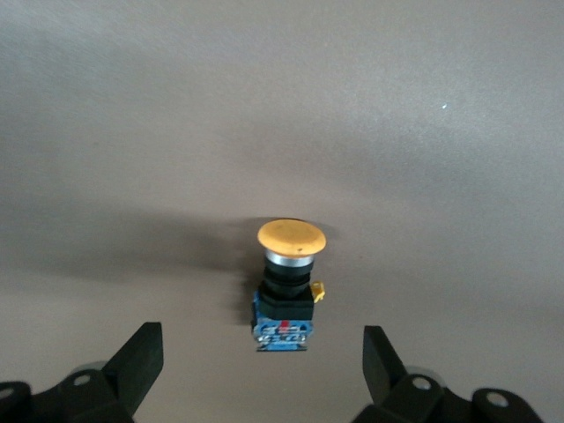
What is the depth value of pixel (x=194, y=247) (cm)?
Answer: 21.0
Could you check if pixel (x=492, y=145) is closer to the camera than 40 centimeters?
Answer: Yep
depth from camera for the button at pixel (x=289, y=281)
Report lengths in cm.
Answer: 19.3
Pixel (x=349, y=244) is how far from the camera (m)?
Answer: 0.222
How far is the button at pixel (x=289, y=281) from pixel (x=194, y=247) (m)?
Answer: 0.063
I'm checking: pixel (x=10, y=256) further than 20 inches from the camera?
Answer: Nope
